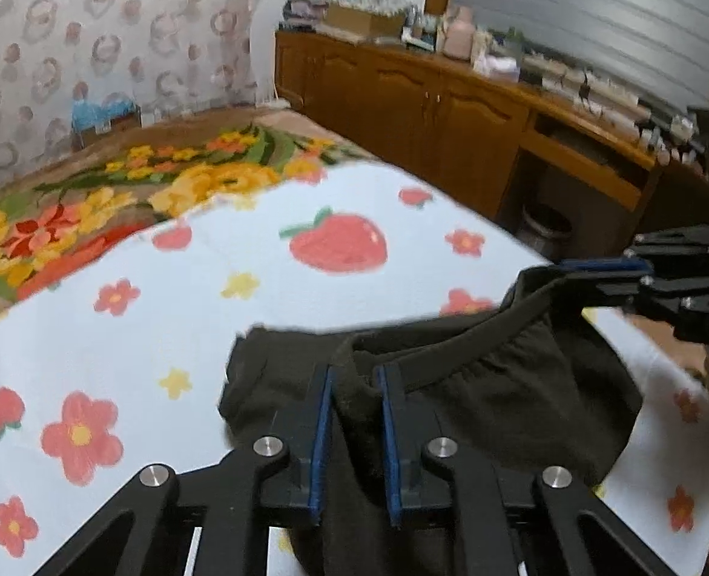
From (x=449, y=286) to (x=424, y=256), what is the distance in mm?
35

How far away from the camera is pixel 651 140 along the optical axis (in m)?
0.901

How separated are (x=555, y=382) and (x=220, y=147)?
1.087m

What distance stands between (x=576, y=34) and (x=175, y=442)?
1.783 meters

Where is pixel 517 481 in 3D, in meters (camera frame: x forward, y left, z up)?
(0.067, -0.035, -0.042)

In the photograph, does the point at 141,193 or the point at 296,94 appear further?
the point at 296,94

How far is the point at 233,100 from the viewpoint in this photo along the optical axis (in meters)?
1.787

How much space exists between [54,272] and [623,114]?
1.834 m

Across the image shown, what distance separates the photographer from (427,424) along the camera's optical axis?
8.4 cm

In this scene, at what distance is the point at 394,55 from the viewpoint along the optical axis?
4.314 ft

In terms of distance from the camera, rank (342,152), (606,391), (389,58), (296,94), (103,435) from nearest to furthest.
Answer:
(103,435) → (606,391) → (342,152) → (389,58) → (296,94)

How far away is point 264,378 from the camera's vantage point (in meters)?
0.168

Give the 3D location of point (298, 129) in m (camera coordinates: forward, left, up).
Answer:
(1.157, 0.186, 0.528)

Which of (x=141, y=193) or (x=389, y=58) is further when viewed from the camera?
(x=389, y=58)

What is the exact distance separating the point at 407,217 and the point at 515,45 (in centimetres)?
145.2

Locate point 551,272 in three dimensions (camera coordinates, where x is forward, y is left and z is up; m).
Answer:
(0.192, -0.112, 0.008)

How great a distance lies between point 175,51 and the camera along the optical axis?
4.668ft

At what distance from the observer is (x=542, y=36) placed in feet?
3.962

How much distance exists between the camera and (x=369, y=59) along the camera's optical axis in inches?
55.52

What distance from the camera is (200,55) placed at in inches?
59.77

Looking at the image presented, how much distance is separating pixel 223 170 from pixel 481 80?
2.996 feet

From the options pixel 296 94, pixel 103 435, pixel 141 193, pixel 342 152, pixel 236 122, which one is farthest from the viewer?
pixel 296 94

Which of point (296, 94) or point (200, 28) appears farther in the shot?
point (296, 94)
